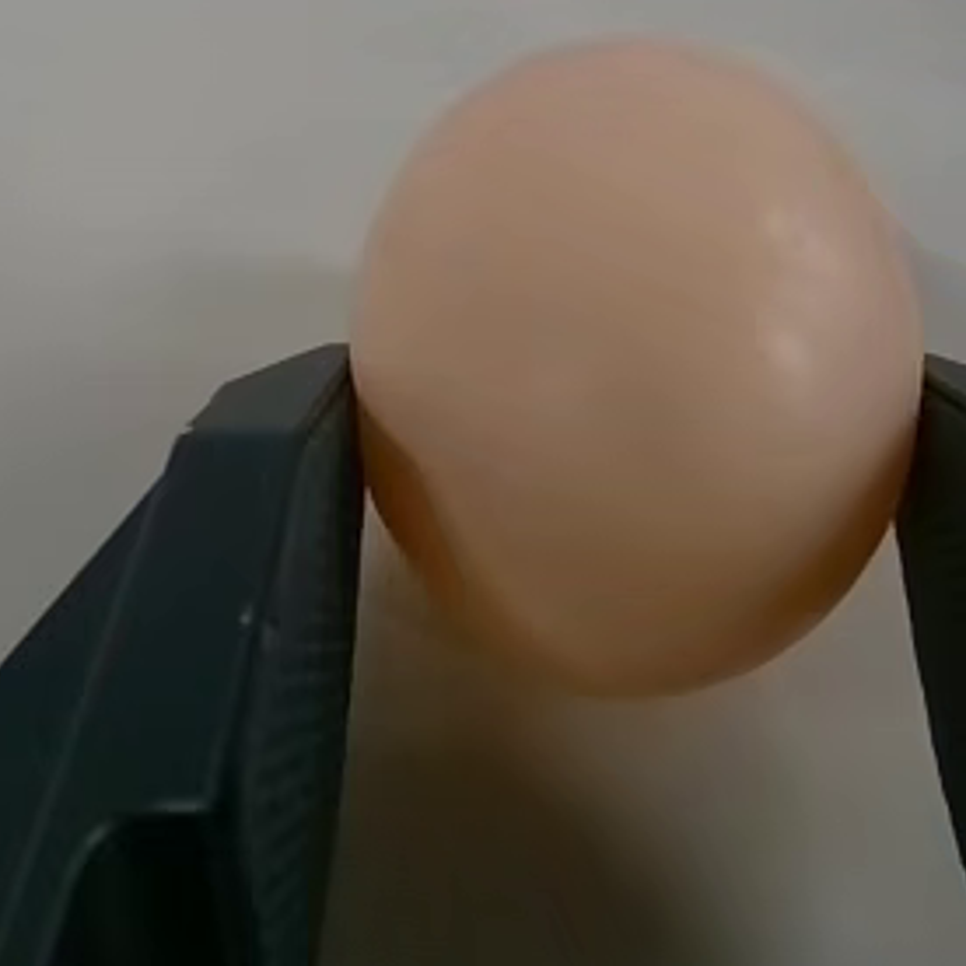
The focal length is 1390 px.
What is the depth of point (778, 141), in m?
0.092
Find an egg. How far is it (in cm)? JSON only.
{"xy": [638, 313], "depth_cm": 8.4}
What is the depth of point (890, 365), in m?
0.089
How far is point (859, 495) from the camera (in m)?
0.087
